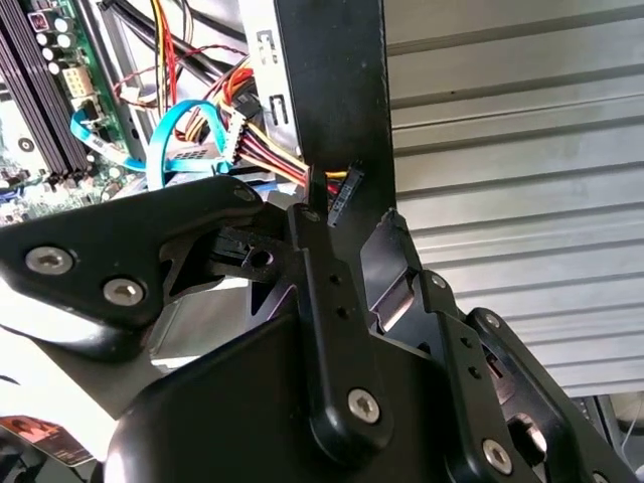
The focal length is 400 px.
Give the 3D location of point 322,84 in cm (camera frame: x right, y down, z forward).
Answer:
(0.1, -5.6, 14.2)

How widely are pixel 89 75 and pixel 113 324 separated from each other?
29.3 centimetres

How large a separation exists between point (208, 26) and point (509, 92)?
9.11 inches

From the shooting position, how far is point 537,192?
1.147 ft

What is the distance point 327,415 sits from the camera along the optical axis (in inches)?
2.43

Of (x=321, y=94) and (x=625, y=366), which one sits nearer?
(x=321, y=94)

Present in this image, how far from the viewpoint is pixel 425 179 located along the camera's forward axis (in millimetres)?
345

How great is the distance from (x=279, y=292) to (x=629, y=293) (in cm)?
44.8

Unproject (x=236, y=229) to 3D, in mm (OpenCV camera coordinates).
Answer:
(-23, -3, 108)

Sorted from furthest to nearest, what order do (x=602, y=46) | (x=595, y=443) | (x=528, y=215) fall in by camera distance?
(x=528, y=215) > (x=602, y=46) > (x=595, y=443)

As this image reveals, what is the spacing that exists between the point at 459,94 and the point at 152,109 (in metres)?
0.236

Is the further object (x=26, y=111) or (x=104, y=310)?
(x=26, y=111)

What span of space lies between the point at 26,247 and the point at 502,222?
1.214 ft

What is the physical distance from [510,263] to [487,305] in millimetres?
54

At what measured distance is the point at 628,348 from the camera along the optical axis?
442mm

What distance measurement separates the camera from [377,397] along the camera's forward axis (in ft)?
0.225

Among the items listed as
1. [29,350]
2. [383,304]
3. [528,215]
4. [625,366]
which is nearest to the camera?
[29,350]

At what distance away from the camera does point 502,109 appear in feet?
1.033

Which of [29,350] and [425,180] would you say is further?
[425,180]

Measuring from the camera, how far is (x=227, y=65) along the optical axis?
0.239 m

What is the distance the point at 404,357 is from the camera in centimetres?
9.0

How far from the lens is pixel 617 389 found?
1.559ft

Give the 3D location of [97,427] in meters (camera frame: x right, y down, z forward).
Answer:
(-0.034, 0.029, 0.060)
